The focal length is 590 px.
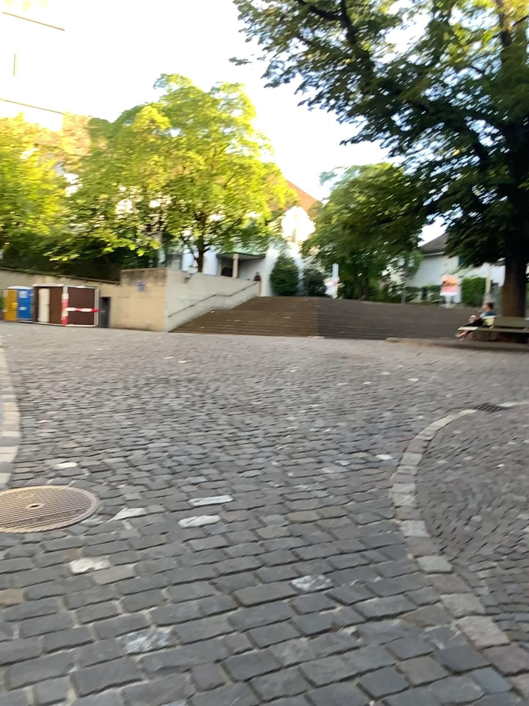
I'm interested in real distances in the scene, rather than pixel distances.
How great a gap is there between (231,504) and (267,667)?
4.92 ft

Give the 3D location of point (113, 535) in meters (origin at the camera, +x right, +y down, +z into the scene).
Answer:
(-0.79, 0.99, 3.06)

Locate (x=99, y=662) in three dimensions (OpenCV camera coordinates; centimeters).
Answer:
(-58, 111, 206)

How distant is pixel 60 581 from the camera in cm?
258

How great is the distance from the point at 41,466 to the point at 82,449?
1.41ft

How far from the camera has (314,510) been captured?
3578mm

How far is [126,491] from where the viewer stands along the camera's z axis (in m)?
3.70

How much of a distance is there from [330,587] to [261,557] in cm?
40

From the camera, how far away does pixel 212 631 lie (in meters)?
2.28

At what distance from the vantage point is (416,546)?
3156mm

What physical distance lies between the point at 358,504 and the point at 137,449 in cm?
181

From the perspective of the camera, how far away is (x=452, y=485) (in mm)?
4082

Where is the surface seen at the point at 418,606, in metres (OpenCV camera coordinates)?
(0.68, 1.14, 2.56)

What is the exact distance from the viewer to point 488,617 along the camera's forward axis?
2.48 metres

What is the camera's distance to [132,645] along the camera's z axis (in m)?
2.16

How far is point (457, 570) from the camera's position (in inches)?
114
